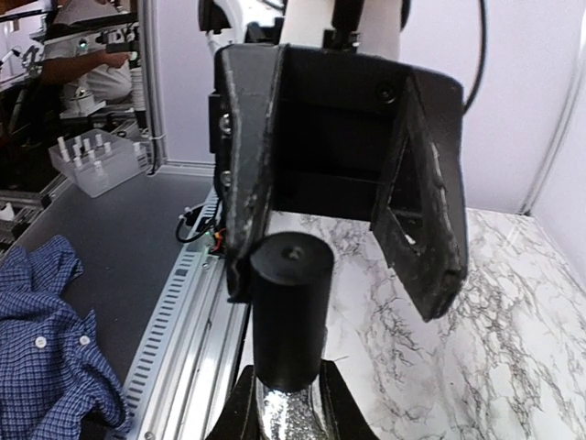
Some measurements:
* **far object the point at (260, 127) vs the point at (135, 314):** point at (135, 314)
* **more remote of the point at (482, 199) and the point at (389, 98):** point at (482, 199)
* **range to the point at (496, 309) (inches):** 17.2
